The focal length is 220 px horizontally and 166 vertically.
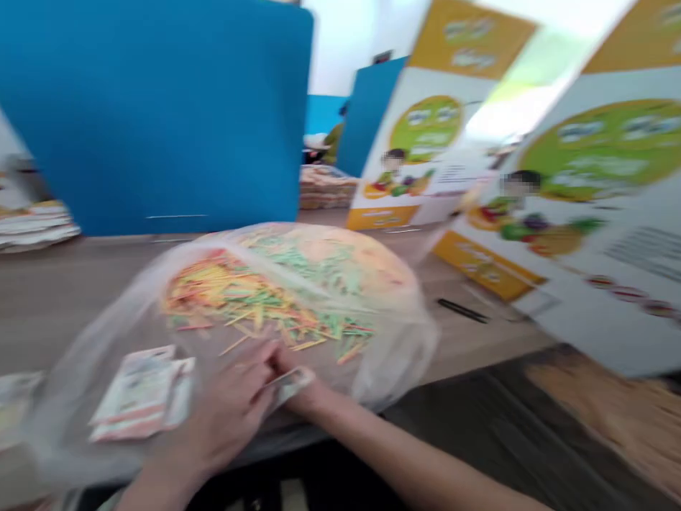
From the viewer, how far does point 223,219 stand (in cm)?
60.5

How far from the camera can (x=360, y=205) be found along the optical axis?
0.725 m

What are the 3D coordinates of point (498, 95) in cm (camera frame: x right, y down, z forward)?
(85.7, -118.8, 144.6)

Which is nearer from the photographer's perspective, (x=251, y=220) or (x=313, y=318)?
(x=313, y=318)

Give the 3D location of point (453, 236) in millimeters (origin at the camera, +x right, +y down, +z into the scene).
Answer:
(304, -69, 699)

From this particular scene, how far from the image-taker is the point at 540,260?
54.7 centimetres

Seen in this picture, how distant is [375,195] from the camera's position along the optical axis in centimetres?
71.4

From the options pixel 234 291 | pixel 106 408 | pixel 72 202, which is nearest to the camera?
pixel 106 408

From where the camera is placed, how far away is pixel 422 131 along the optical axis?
1.962 ft

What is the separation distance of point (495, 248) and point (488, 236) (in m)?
0.042

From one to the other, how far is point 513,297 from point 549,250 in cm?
16.4

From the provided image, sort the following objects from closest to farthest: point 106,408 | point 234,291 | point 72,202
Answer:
point 106,408 < point 234,291 < point 72,202

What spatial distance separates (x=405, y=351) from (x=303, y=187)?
723mm

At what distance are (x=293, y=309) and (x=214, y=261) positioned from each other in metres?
0.220

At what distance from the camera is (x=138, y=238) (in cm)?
55.7

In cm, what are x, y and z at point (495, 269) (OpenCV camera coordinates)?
(36.7, 4.5, 63.4)

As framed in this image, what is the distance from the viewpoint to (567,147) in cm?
47.7

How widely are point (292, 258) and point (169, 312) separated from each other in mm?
276

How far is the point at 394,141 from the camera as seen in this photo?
58.9 cm

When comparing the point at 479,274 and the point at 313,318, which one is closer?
the point at 313,318

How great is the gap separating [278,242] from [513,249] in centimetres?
52.7

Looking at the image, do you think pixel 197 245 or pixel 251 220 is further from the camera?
pixel 251 220

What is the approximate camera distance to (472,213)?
654 millimetres
